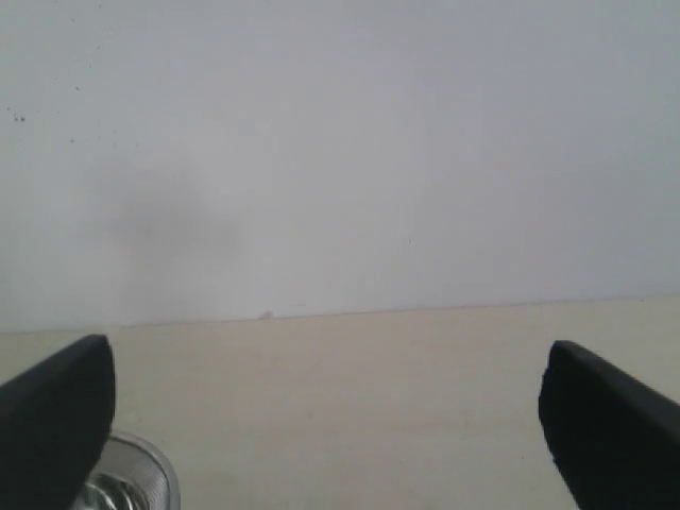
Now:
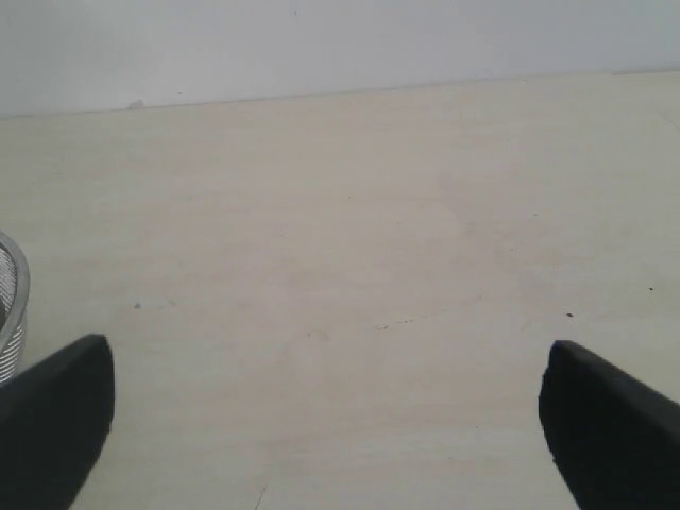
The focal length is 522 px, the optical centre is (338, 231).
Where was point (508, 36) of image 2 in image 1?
[627, 256]
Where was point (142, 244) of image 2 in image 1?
[279, 459]
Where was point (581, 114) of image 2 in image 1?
out of view
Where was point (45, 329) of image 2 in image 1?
out of view
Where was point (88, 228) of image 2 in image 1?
[231, 438]
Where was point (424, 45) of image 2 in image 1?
[541, 263]
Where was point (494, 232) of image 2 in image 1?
hidden
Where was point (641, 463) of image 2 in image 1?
on the gripper
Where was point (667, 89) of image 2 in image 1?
out of view
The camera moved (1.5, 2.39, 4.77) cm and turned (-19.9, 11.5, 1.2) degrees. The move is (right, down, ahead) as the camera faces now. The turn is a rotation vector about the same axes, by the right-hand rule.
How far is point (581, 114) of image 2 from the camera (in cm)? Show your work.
In image 1: out of view, so can't triangulate
Depth by eye ≈ 56.2 cm
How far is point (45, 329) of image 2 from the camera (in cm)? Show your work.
In image 1: out of view, so can't triangulate
Depth by eye ≈ 35.1 cm
